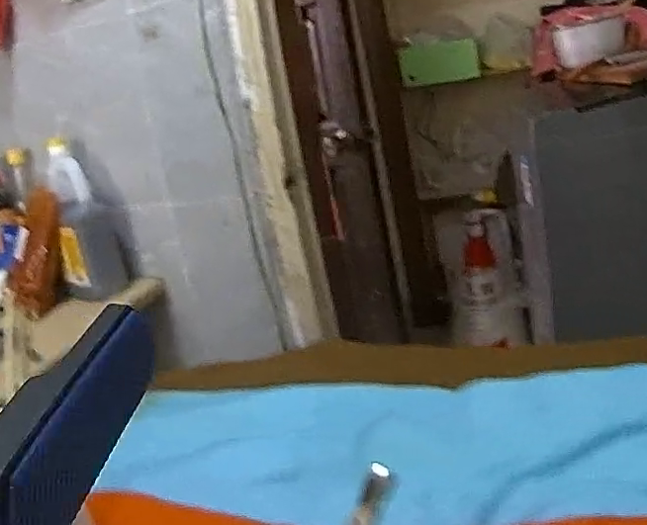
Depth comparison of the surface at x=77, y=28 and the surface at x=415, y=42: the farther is the surface at x=415, y=42.
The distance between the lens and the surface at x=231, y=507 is 0.424 m.
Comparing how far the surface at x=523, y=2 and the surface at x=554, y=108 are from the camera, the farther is the surface at x=523, y=2.
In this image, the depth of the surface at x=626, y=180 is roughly 1.047 m.
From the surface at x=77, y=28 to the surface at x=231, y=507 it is 0.772 m.
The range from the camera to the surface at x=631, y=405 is 0.398 m.
